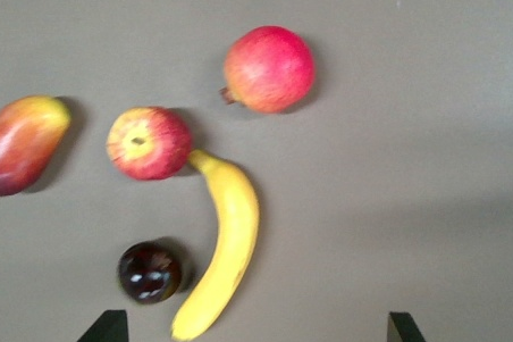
| the small dark round fruit at (149, 270)_width | 5.5 centimeters |
| the plain pinkish-red round fruit at (270, 61) grasp width | 7.7 centimeters |
